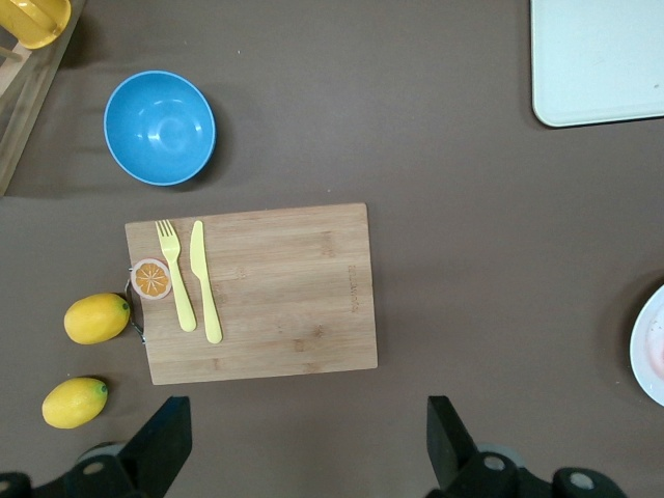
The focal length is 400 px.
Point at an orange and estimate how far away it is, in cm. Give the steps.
Position in the image: (150, 275)
Endpoints: (150, 258), (150, 299)
Size in the image = 299 - 258 = 41 px
True size ≈ 5.7 cm
Depth = focal length * true size / size in the image = 400 * 5.7 / 41 = 55.6 cm
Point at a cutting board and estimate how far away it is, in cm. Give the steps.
Position in the image: (288, 269)
Endpoints: (141, 303), (372, 285)
Size in the image = sqrt((372 - 141)^2 + (303 - 285)^2) = 232 px
True size ≈ 32.3 cm
Depth = focal length * true size / size in the image = 400 * 32.3 / 232 = 55.7 cm
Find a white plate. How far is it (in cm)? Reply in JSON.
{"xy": [646, 347], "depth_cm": 57.6}
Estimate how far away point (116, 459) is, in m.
0.11
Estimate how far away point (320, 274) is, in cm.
55.6
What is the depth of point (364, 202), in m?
0.55
